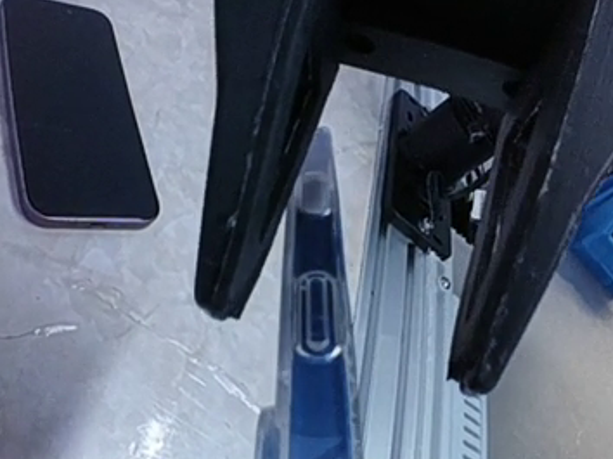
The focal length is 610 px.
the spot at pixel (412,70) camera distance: 5.6 inches
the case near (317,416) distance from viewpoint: 2.8 inches
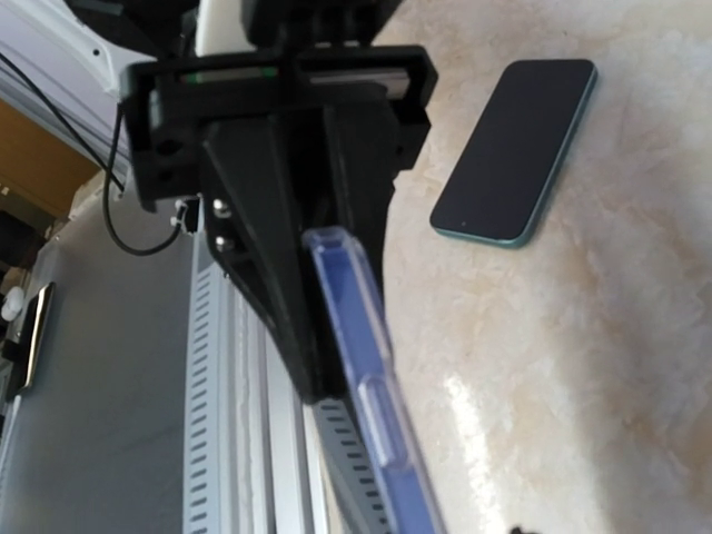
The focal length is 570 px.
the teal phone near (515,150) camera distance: 13.7 inches
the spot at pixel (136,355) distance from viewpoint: 20.6 inches
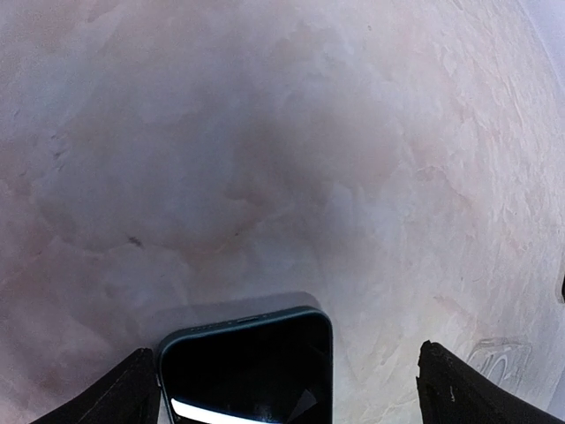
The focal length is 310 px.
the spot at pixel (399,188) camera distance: 5.7 inches
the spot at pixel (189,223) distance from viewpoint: 4.1 inches
